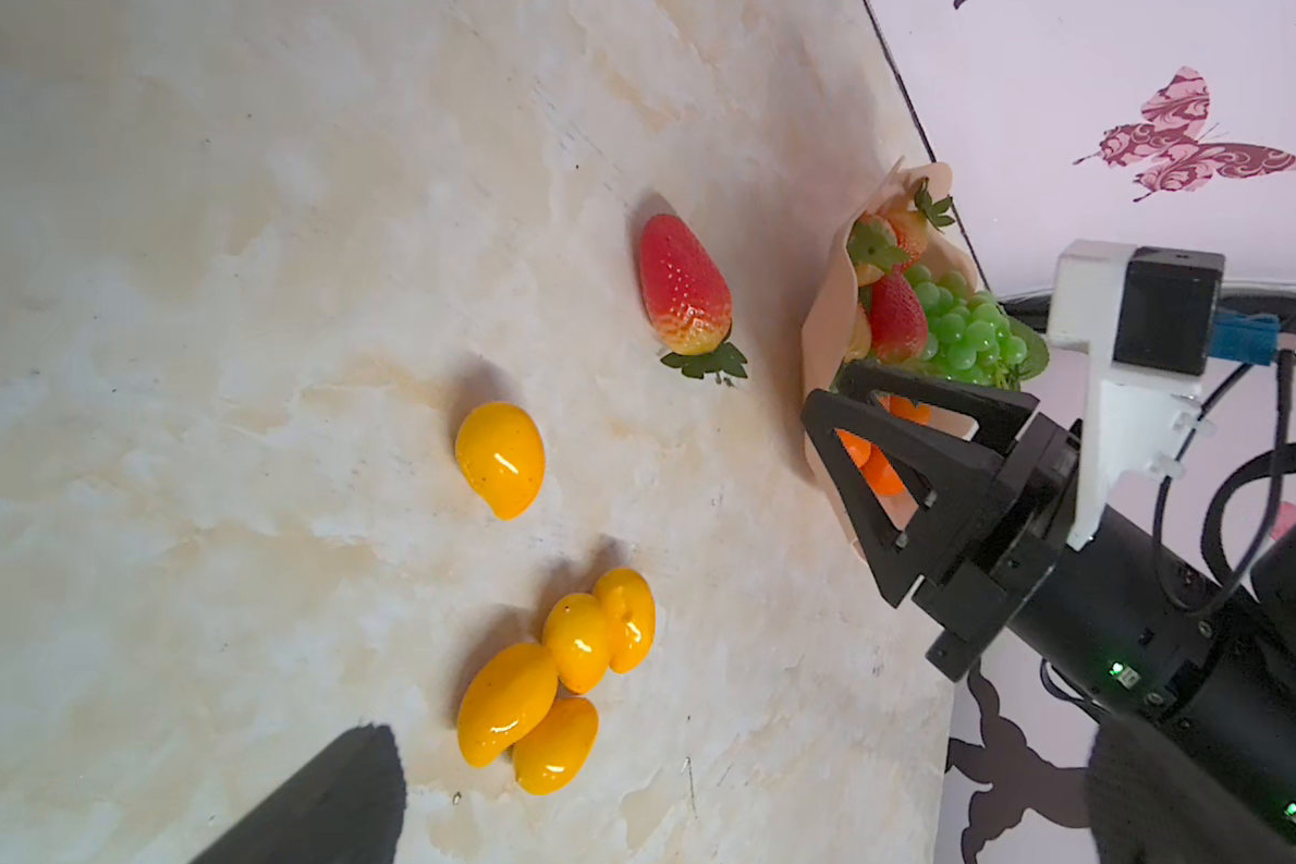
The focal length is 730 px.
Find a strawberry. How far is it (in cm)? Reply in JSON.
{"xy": [687, 299], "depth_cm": 30.6}
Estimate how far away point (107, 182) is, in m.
0.161
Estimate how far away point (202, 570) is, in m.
0.179
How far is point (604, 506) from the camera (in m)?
0.305
